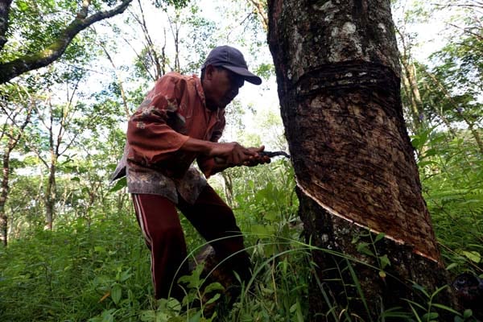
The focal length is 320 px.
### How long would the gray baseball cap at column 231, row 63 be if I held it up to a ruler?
~1.1 feet

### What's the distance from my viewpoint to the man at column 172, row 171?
~5.9 feet

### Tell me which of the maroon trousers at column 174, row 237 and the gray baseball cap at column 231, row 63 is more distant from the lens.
The gray baseball cap

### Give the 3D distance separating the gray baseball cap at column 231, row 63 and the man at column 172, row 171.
~2.3 feet

